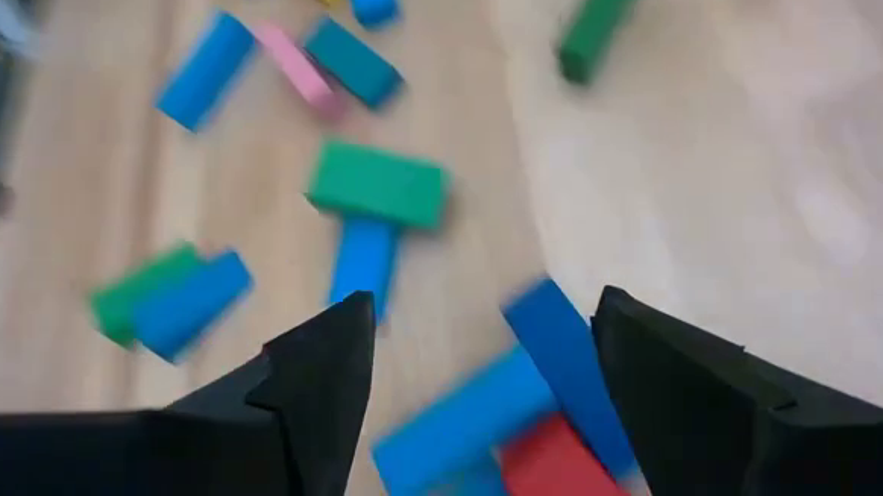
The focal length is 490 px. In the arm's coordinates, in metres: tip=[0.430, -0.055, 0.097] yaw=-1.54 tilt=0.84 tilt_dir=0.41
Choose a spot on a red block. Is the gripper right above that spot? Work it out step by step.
Red block: pixel (554, 458)
Spot straight below the gripper: (558, 360)
Gap right in the picture ≈ -0.002 m
Gap up in the picture ≈ -0.033 m
Picture right, in the arm's axes = (cos(yaw), sin(yaw)) = (cos(-1.54), sin(-1.54)) = (0.031, -1.000)
Picture up, in the arm's axes = (-sin(yaw), cos(yaw)) = (1.000, 0.031)
Move = gap right · picture right + gap up · picture up = -0.002 · (0.031, -1.000) + (-0.033) · (1.000, 0.031) = (-0.033, 0.001) m
New position = tip + move = (0.430, -0.055) + (-0.033, 0.001) = (0.397, -0.054) m
Distance to move = √((-0.033)² + 0.001²) = 0.033 m
Lined up (within 0.02 m)? 0.033 ≥ 0.02, so no
